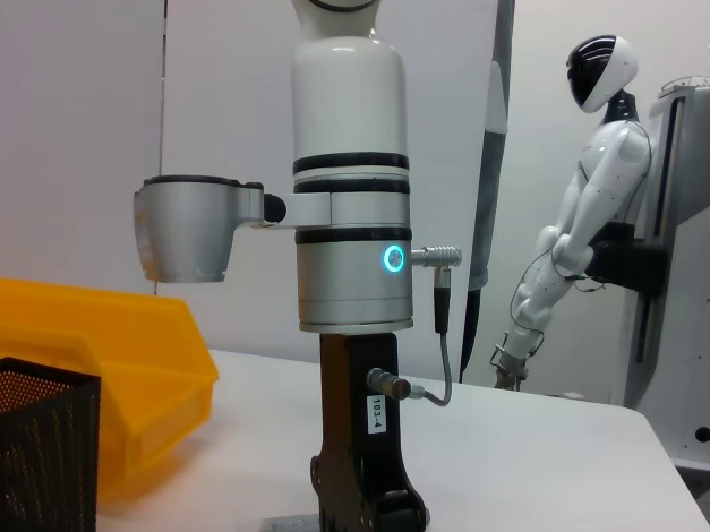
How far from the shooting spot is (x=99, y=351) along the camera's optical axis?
1.905 ft

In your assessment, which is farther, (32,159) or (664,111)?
(664,111)

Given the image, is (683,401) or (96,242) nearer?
(96,242)

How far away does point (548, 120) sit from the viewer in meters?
2.40

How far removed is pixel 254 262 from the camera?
2.865 feet

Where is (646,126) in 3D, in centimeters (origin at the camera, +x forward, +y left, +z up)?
(215.7, -89.4, 43.1)

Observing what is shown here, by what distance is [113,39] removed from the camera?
0.83 meters

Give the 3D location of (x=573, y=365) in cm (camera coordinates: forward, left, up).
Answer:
(238.9, -74.9, -34.1)

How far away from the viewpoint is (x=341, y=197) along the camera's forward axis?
13.45 inches

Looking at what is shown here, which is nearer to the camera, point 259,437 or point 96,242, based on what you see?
point 259,437

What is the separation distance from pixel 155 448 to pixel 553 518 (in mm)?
287

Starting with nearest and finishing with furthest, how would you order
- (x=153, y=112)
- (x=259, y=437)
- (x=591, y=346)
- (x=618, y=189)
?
(x=259, y=437)
(x=153, y=112)
(x=618, y=189)
(x=591, y=346)

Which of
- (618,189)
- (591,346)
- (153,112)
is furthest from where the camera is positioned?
(591,346)

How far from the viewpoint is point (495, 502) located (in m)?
0.52

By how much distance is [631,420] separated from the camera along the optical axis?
0.73 m

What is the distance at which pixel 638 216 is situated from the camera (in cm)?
194.4

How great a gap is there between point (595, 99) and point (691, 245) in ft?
1.58

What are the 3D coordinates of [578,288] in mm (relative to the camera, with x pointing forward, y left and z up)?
(2266, -725, -72)

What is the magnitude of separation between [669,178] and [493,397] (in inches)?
53.79

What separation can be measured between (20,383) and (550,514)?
0.37 metres

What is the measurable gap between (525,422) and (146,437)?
1.276 ft

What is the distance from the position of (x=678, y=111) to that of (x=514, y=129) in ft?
2.10

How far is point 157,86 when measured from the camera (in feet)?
2.81
